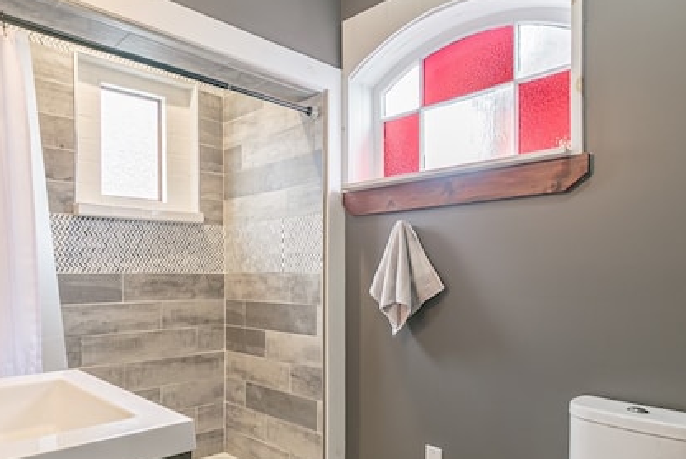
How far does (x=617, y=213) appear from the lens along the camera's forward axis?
162cm

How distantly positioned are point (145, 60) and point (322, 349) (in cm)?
144

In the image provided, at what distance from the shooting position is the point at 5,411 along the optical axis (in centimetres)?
125

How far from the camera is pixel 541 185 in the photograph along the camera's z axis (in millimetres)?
1772

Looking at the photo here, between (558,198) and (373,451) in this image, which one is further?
(373,451)

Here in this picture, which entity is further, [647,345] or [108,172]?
[108,172]

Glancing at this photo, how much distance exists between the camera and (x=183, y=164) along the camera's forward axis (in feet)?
9.72

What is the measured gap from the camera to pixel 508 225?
1.86 m

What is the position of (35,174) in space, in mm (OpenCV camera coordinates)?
(-1034, -181, 1670)

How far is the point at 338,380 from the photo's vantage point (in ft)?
7.74

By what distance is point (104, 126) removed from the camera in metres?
2.67

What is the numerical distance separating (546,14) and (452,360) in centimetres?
136

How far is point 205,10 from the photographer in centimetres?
200

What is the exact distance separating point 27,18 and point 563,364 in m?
2.14

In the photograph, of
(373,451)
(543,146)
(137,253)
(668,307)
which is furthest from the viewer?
(137,253)

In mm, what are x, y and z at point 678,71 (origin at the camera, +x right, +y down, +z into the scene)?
(1001, -463, 1557)

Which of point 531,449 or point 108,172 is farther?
point 108,172

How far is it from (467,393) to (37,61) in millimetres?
2466

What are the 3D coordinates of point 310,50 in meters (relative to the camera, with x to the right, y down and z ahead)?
(-0.15, -0.81, 2.37)

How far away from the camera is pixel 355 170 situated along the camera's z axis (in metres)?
2.44

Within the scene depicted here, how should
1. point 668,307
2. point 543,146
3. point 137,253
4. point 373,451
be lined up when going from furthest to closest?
point 137,253 → point 373,451 → point 543,146 → point 668,307

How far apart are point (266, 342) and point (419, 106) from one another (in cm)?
145

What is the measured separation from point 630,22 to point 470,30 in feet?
2.16
